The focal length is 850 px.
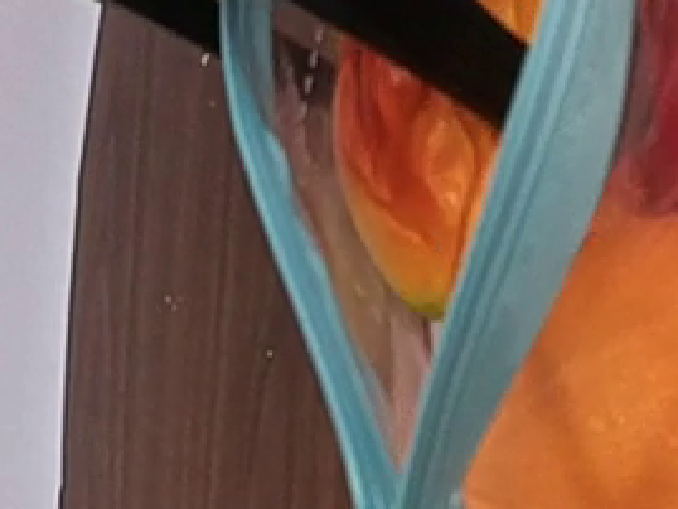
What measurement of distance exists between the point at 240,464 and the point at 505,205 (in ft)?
1.099

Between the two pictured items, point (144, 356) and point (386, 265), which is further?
point (144, 356)

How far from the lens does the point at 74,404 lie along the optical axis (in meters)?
0.549

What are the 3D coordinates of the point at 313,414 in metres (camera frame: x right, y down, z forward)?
(-0.011, 0.069, 0.360)

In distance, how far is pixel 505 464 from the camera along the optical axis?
4.47 inches

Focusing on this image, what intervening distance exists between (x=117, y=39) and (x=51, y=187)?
0.388ft

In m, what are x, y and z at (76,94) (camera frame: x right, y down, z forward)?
(-0.198, -0.122, 0.616)

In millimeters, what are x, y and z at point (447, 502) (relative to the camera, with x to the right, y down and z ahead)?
(11, 24, 81)

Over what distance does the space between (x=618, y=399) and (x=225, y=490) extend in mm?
321

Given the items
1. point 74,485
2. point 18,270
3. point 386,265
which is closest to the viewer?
point 386,265

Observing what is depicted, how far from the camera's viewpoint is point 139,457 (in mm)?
471

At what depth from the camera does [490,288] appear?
83 millimetres

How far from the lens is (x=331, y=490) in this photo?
345 mm

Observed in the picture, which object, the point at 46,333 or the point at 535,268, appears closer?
the point at 535,268

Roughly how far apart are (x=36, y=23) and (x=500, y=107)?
0.576 metres

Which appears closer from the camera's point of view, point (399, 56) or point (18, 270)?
point (399, 56)

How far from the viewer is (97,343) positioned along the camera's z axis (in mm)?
529

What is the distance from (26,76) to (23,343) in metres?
0.195

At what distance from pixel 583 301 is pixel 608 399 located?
14 millimetres

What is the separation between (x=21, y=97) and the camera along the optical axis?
591mm

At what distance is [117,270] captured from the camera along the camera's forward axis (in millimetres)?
519

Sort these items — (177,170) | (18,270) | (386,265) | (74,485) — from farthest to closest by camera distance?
(18,270) → (74,485) → (177,170) → (386,265)

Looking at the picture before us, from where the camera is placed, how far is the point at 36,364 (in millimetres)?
581
